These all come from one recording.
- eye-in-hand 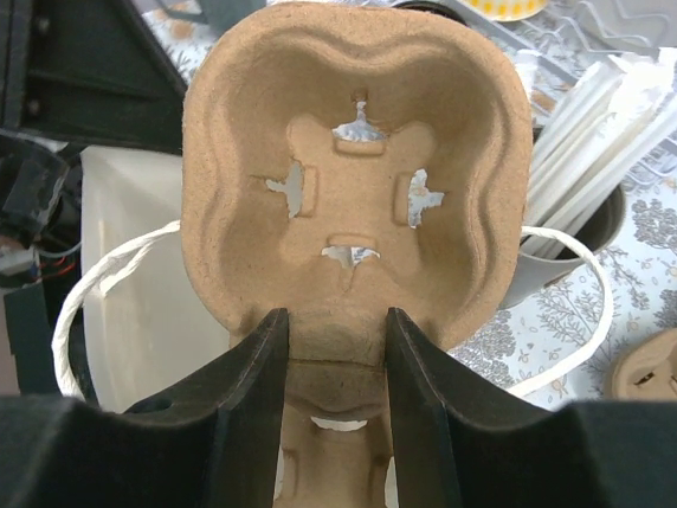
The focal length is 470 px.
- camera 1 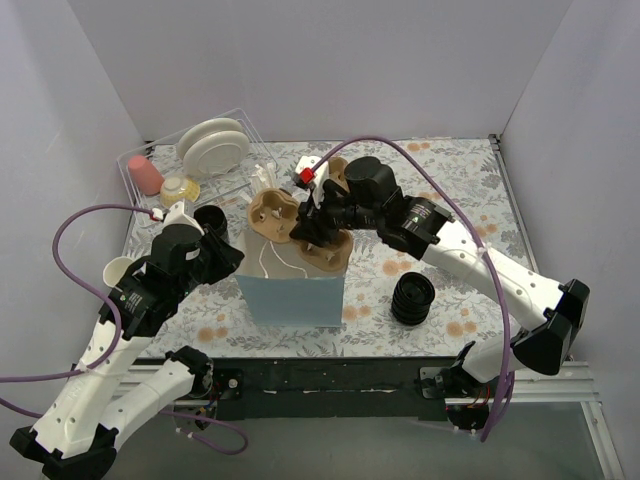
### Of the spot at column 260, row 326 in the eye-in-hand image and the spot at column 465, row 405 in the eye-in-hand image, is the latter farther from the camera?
No.

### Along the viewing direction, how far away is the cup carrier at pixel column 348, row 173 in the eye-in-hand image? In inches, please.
Around 7.1 inches.

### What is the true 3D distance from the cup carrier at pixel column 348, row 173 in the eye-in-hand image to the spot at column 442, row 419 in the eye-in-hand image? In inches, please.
Around 5.0 inches.

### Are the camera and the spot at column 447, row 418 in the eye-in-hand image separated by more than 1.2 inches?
Yes.

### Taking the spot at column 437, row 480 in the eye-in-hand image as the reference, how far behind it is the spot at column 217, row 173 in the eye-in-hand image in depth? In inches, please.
Around 2.9 inches.

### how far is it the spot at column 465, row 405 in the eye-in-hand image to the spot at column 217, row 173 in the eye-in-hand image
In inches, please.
Around 4.0 inches.

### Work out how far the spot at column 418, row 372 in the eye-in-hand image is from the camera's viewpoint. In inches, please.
Around 3.6 inches.

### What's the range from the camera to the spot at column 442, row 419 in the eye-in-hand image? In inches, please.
Around 2.6 inches.

